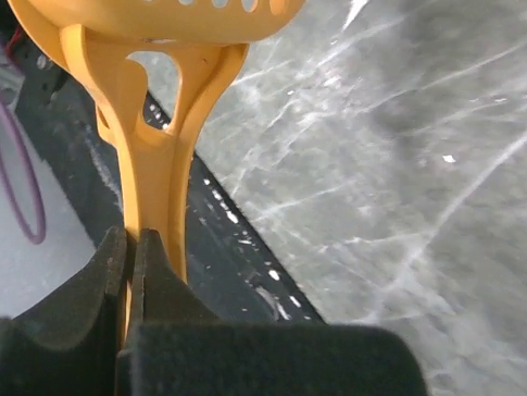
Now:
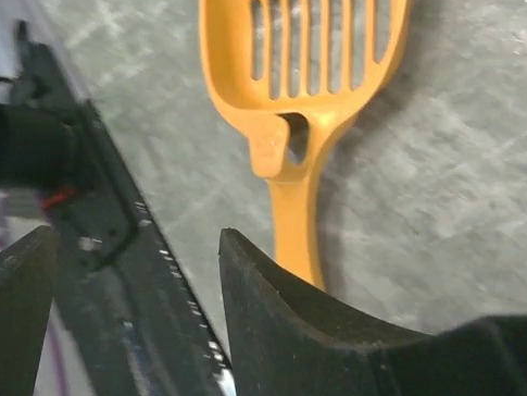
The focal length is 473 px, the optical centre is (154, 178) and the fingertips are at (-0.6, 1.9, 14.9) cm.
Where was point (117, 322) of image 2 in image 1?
[79, 128]
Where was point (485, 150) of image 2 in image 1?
out of view
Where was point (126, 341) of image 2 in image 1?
[88, 141]
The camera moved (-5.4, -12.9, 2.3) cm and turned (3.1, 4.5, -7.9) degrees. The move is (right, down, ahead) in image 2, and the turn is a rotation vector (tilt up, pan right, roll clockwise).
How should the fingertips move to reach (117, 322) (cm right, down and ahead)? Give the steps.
Same point in image 1: (79, 128)
Lens distortion: small
Without the rotation = (79, 128) rotated by (-3.1, -4.5, 7.9) degrees = (47, 141)
Shift in y = 141 − 322 = -181 px
Pixels from centre = 141 − 178 = -37 px
Depth = (focal length × move down − pixels from centre × move ahead) / shift = (473 × (-12.9) − (-37) × 2.3) / (-181) = (-6101.7 − (-85.1)) / (-181) = -6016.6 / (-181) = 33.2 cm
Right of the camera = (x − centre x) × depth / focal length = (117 − 154) × 33.2 / 473 = -2.6 cm
Down from the camera = (y − centre y) × depth / focal length = (322 − 178) × 33.2 / 473 = 10.1 cm
Offset = (right, down, depth) − fingertips = (-2.6, 10.1, 33.2) − (-0.6, 1.9, 14.9) = (-2.0, 8.2, 18.3) cm
Between the fingers? no
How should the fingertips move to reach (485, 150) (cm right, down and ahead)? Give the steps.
Same point in image 1: out of view, so can't triangulate
Depth ≈ 19.0 cm
Right of the camera ≈ 13.5 cm
Down from the camera ≈ -1.1 cm
Offset = (right, down, depth) − fingertips = (13.5, -1.1, 19.0) − (-0.6, 1.9, 14.9) = (14.1, -3.0, 4.1) cm
Between the fingers? no
